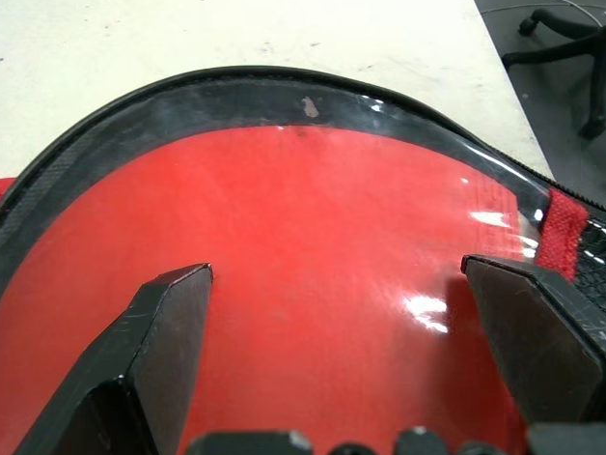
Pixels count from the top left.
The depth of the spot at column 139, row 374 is 61mm.
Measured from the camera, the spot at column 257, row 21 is 185mm away.
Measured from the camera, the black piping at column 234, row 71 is 139mm away.
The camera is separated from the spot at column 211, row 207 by 120mm.
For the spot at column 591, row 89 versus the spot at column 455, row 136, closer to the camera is the spot at column 455, row 136.
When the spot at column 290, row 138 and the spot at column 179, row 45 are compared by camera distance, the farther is the spot at column 179, row 45.
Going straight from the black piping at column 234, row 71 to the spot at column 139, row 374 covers 112mm.
